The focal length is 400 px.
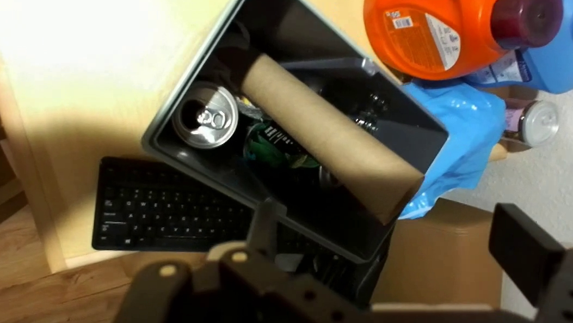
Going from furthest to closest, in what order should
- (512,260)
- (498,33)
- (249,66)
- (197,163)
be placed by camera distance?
(498,33)
(249,66)
(197,163)
(512,260)

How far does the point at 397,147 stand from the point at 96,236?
468 mm

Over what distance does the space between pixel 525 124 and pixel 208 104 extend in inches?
25.33

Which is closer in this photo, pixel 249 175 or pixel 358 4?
pixel 249 175

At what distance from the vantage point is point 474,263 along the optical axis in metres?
0.841

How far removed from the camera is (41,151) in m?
0.582

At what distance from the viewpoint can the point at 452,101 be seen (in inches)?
26.14

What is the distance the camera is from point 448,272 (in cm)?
85.1

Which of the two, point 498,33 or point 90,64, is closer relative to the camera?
point 498,33

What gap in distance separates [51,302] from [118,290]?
0.698 ft

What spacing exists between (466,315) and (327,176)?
31.7 cm

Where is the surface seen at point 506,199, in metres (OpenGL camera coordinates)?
(0.511, -0.089, -0.901)

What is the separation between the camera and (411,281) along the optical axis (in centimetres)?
94.8

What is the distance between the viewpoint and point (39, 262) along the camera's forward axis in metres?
1.393

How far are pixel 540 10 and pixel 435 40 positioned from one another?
0.143 m

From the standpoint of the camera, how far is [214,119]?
1.091 ft

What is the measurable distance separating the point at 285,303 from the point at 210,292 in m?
0.031

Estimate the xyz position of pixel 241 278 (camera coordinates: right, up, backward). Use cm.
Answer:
(-1.2, -3.1, -10.5)

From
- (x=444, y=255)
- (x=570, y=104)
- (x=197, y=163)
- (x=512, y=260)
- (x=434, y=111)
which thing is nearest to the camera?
(x=512, y=260)

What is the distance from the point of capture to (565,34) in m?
0.524

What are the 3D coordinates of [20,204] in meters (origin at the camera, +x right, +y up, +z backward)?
(-0.434, -0.071, -0.677)

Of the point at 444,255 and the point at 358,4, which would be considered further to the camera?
the point at 444,255

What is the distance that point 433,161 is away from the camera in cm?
35.4
